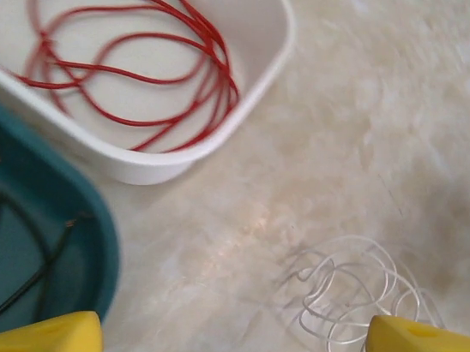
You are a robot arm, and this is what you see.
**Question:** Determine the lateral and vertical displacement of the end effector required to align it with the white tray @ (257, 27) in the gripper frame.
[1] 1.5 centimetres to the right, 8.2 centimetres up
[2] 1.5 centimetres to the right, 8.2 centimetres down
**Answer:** [1]

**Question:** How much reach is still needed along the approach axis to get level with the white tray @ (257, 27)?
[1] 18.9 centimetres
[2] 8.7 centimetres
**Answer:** [1]

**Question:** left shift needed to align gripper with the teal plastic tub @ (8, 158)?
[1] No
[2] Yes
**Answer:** [2]

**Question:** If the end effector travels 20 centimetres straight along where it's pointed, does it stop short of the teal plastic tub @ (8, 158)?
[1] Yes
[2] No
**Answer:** [2]

